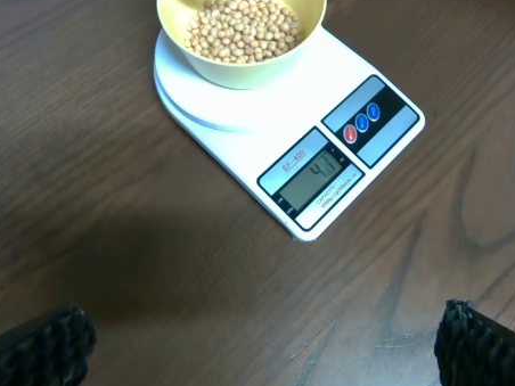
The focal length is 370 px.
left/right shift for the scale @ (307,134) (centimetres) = 3.0 to the right
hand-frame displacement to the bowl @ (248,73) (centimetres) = 1.3 to the left, then 3.7 up, then 19.4 forward
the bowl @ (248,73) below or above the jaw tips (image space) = above
